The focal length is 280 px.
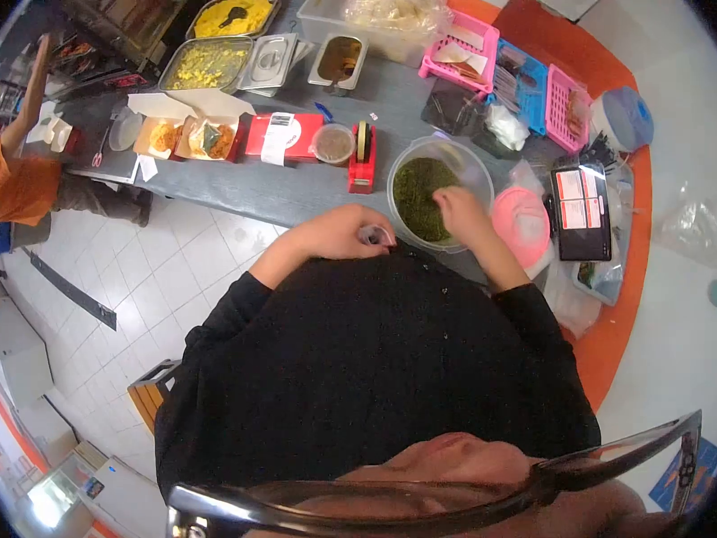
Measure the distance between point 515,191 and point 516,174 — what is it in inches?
2.90

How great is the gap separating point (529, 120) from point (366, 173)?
523mm

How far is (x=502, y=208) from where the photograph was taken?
618 mm

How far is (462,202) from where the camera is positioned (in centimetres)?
44.2

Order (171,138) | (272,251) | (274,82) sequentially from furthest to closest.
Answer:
(171,138) > (274,82) > (272,251)

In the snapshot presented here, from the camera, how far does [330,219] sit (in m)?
0.359

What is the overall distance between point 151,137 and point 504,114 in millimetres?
979

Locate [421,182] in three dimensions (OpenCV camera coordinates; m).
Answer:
(0.136, -0.185, 0.565)

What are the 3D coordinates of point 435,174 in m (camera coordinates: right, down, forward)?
(0.172, -0.209, 0.573)

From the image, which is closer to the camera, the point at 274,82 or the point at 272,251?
the point at 272,251

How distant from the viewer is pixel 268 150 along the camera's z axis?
22.49 inches

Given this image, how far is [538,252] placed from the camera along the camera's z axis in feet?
2.118

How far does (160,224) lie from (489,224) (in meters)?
1.804

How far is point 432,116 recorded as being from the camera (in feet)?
2.071

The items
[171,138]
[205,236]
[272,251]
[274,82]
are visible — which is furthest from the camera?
[205,236]

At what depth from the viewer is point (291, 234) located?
35.7 centimetres

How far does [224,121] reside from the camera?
610mm

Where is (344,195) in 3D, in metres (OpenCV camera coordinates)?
(-0.036, -0.184, 0.672)

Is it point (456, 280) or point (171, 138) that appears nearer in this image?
point (456, 280)

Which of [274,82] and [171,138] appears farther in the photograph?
[171,138]

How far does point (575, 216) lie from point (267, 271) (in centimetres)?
75.3

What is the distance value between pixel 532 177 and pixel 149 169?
1.131 meters

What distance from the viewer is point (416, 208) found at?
56.9 centimetres
